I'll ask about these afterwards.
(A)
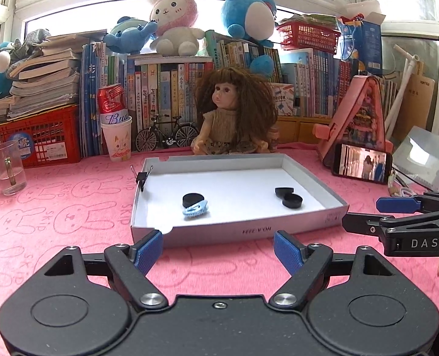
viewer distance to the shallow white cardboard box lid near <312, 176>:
39 centimetres
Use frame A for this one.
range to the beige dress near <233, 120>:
52 centimetres
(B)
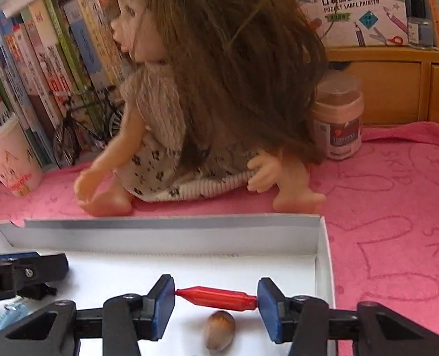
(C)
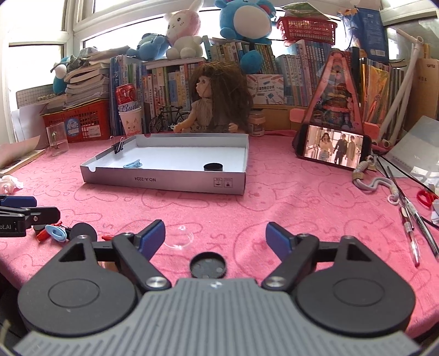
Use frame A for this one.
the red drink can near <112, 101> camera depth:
44 centimetres
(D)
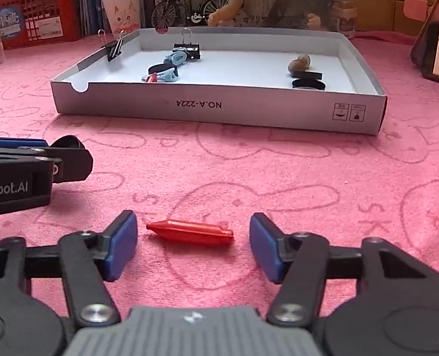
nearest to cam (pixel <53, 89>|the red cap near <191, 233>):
the red cap near <191, 233>
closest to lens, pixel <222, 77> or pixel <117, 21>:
pixel <222, 77>
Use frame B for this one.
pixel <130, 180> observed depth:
28 centimetres
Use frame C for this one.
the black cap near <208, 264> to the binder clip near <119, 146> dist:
38 centimetres
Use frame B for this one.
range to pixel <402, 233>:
19 centimetres
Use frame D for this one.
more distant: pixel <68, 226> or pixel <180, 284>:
pixel <68, 226>
